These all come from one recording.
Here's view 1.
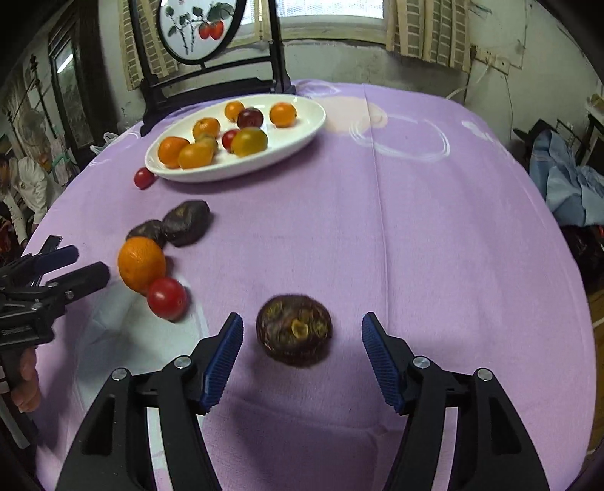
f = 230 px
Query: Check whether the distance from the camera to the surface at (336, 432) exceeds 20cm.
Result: no
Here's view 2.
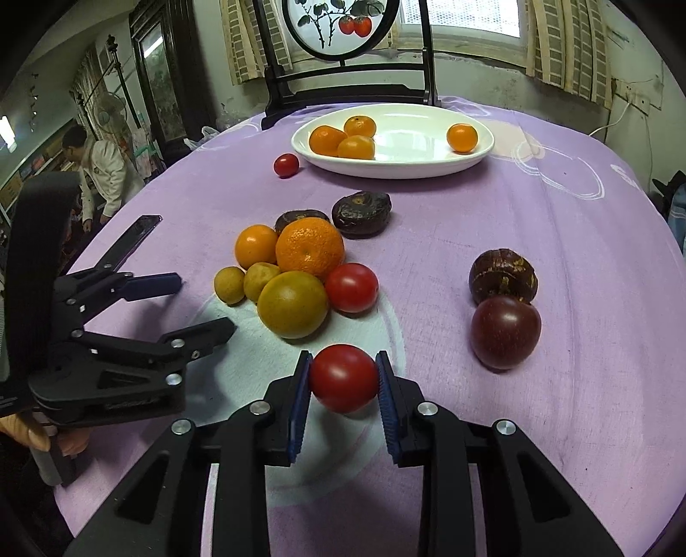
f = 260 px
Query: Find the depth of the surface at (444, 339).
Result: 14.0cm
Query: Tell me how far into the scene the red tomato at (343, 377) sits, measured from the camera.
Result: 9.9cm
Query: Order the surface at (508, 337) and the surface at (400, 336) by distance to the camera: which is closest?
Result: the surface at (508, 337)
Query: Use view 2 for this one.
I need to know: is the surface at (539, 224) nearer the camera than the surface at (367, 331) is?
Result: no
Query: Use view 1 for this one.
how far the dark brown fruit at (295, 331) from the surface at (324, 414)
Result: 5.2cm
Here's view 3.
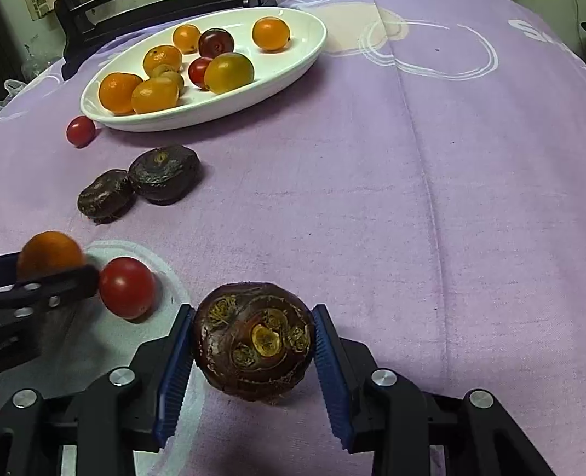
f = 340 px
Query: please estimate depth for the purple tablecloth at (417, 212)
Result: 17.5cm
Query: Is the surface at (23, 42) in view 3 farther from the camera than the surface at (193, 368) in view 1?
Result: yes
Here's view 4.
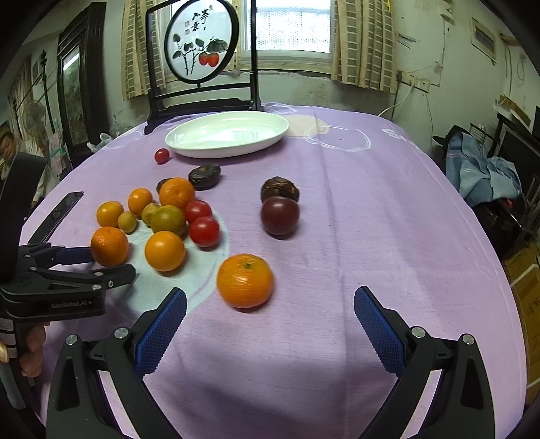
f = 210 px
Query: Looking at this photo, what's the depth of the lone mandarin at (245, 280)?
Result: 14.1cm
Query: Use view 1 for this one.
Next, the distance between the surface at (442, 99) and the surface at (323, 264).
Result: 53.5cm
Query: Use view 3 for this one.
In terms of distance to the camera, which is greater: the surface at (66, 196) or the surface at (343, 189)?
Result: the surface at (66, 196)
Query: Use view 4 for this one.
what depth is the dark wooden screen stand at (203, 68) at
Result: 42.9cm
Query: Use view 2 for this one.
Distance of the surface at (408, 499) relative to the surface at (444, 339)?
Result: 8.9cm
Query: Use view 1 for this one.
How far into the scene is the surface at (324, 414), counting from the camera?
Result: 10.8cm
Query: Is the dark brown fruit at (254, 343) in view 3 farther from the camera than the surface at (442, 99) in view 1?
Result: no
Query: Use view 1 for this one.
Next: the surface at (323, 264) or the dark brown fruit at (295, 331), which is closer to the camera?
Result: the dark brown fruit at (295, 331)
